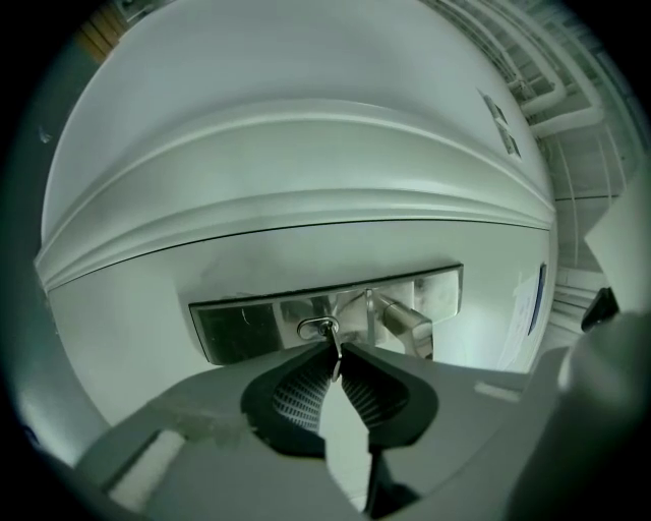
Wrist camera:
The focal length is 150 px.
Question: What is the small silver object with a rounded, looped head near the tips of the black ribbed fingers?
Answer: A key

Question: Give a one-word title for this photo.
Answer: Key

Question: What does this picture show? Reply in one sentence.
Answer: A gripper with black ribbed fingers is in front of a pale panel with a shiny metal plate, and a silver key is between the plate and the fingers.

Question: delta depth the spot at pixel (x=439, y=324) vs the small silver key at (x=337, y=349)? I need it in inches.
Answer: 3.6 inches.

Question: Report the point-to-point distance between the small silver key at (x=337, y=349) and the spot at pixel (x=269, y=267). I need it in inches.
Answer: 3.3 inches.

